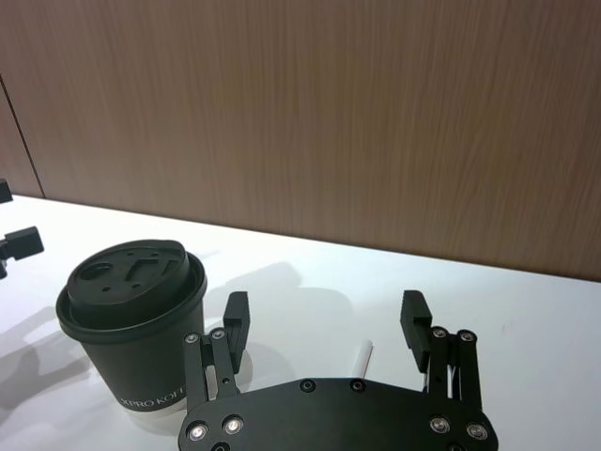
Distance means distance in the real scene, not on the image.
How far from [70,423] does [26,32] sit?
18.70 inches

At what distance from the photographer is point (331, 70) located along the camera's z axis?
363mm

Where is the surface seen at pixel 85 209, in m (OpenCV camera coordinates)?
(-0.333, -0.024, 0.564)

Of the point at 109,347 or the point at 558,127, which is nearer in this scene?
the point at 109,347

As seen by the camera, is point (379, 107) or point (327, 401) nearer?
point (327, 401)

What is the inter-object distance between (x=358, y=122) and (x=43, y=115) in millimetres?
451

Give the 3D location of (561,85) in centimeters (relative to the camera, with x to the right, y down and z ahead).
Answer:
(21.6, -11.7, 30.5)

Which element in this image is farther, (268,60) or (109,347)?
(268,60)

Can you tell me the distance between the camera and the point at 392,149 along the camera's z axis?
38.0 cm

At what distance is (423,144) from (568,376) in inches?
9.14

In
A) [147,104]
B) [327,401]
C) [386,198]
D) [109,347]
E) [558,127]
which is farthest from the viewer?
[147,104]

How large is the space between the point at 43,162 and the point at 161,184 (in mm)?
219

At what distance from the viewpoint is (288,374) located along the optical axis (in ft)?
0.942

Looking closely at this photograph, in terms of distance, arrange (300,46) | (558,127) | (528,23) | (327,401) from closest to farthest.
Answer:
(327,401)
(528,23)
(558,127)
(300,46)

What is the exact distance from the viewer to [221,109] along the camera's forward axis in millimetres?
425

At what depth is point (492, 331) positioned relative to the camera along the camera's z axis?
12.83 inches

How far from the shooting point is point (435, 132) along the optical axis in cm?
35.8

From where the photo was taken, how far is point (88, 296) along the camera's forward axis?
210 millimetres

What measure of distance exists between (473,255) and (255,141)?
0.278m

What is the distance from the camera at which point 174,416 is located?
0.834 feet

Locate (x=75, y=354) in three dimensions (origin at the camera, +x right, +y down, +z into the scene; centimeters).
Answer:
(-19.0, 10.8, 30.6)

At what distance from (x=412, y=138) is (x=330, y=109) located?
3.52 inches

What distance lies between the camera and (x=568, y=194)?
1.129 ft
